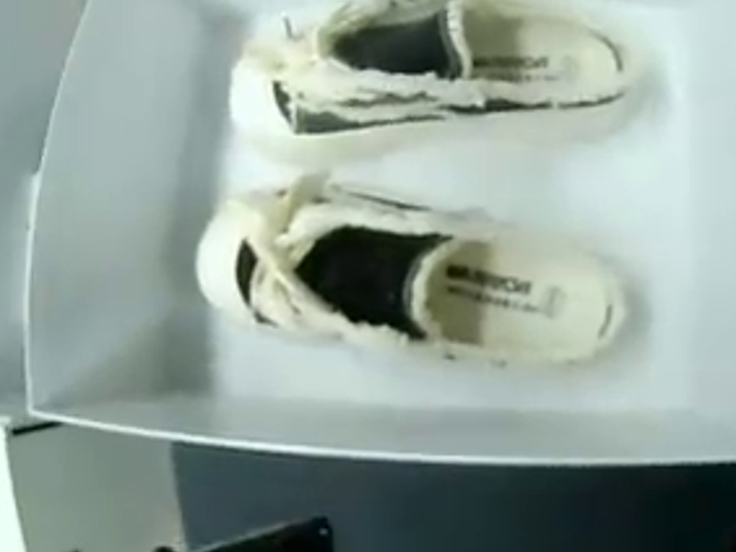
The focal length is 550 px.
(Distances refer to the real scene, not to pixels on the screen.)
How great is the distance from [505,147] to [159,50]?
0.831 ft

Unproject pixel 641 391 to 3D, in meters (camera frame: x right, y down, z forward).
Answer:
(0.166, 0.070, 0.302)

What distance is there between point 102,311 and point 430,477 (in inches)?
9.45

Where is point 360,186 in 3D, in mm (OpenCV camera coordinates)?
(-7, -59, 366)

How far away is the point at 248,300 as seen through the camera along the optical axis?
32.3 centimetres

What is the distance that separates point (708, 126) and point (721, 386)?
153 mm

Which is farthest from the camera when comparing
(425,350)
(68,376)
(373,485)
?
(373,485)

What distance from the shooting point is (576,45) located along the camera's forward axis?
0.312 metres

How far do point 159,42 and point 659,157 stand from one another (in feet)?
1.148

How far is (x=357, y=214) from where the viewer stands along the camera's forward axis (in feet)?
0.873

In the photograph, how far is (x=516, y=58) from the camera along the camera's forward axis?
32.5 centimetres

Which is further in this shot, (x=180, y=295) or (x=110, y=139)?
(x=180, y=295)

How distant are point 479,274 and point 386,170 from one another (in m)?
0.101

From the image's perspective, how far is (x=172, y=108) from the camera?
378 millimetres

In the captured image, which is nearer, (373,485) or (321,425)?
(321,425)

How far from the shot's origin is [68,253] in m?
0.290

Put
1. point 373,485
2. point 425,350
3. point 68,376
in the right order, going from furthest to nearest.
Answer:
point 373,485, point 68,376, point 425,350

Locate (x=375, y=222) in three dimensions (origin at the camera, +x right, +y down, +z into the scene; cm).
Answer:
(0.3, -2.5, 25.9)

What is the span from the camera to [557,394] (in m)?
0.317

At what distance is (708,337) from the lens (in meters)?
0.262

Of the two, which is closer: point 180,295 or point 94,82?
point 94,82

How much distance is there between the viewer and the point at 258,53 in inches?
12.85

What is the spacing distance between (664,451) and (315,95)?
25.7 cm
